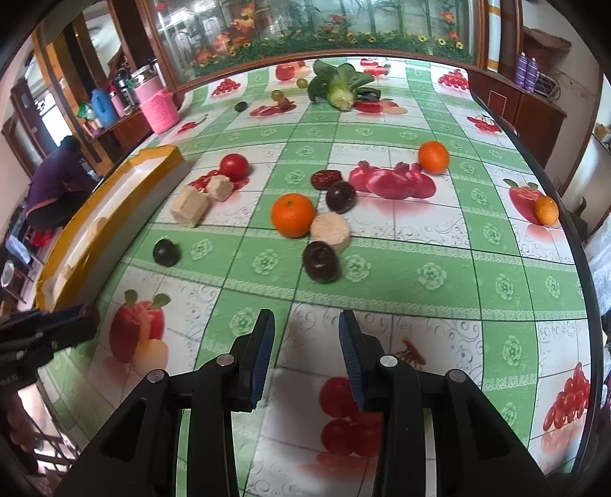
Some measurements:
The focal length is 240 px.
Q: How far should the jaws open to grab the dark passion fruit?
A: ~2.4 cm.
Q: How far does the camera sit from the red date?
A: ~20.5 cm.
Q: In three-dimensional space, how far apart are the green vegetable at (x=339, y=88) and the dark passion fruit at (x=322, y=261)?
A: ~30.3 cm.
